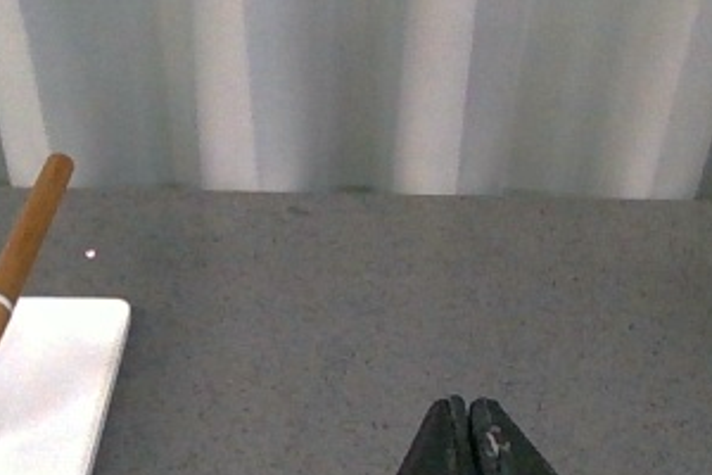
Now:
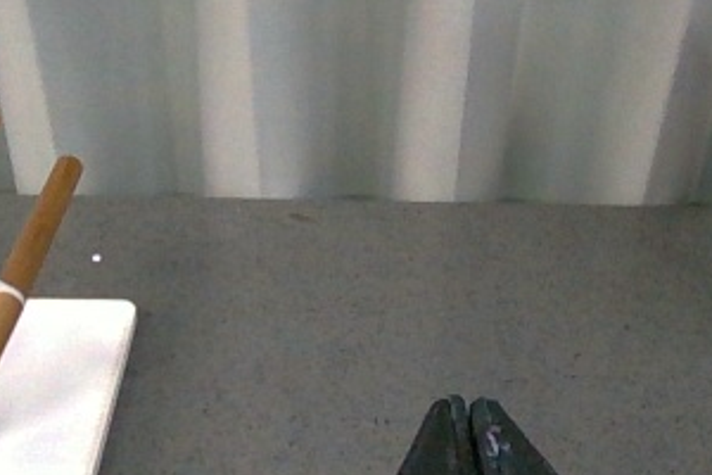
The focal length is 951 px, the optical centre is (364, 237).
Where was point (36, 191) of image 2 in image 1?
[28, 185]
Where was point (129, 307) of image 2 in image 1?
[123, 306]
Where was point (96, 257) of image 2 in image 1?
[90, 253]
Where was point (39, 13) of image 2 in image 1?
[30, 4]
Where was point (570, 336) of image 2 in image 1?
[573, 336]
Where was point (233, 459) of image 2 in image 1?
[228, 466]
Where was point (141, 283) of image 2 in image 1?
[135, 280]
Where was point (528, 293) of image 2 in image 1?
[530, 291]
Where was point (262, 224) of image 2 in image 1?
[259, 219]
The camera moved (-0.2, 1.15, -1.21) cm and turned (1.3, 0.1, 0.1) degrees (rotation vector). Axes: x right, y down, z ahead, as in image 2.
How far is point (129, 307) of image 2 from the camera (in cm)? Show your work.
Same point in image 1: (123, 306)
Lens distortion: small
With the camera's turn undone = (123, 306) rotated by (-1.3, -0.1, -0.1) degrees = (121, 328)
Shift in y = 328 - 307 = 21 px
Pixels from centre = 328 - 237 = 91 px
Depth = (focal length * move down - pixels from centre * move ahead) / shift = (951 * 1.15 - 91 * (-1.21)) / 21 = (1093.65 - (-110.11)) / 21 = 1203.76 / 21 = 57.3 cm
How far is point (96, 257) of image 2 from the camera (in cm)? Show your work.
Same point in image 1: (90, 253)
Lens distortion: small
With the camera's turn undone = (90, 253) rotated by (-1.3, -0.1, -0.1) degrees = (88, 275)
Shift in y = 275 - 257 = 18 px
Pixels from centre = 275 - 237 = 38 px
Depth = (focal length * move down - pixels from centre * move ahead) / shift = (951 * 1.15 - 38 * (-1.21)) / 18 = (1093.65 - (-45.98)) / 18 = 1139.63 / 18 = 63.3 cm
